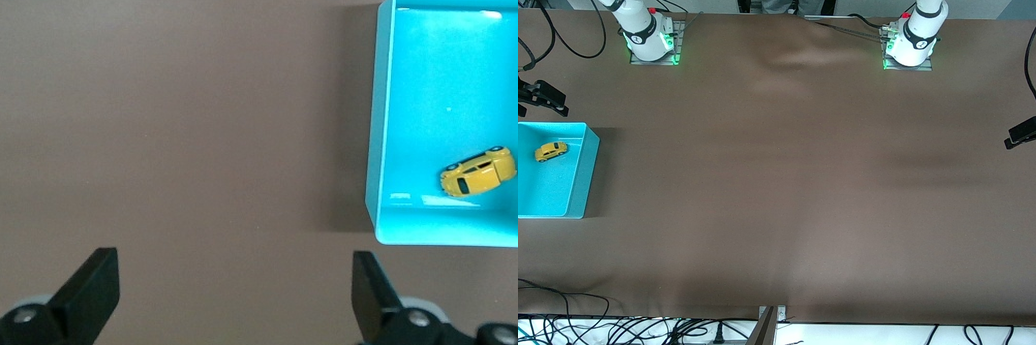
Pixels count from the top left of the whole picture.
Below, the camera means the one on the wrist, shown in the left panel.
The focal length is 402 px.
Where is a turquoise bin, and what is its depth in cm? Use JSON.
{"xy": [379, 124], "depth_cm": 51.0}
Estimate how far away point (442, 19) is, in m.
0.560
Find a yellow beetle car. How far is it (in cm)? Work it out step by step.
Pixel: (477, 174)
Edges: (444, 189), (513, 160)
Span in pixels = sqrt((513 - 444)**2 + (189 - 160)**2) = 75 px
Real span ~ 10.1 cm
Distance = focal length * real span / span in pixels = 402 * 10.1 / 75 = 54.1 cm
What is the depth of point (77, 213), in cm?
61.1
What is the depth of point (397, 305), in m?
0.115
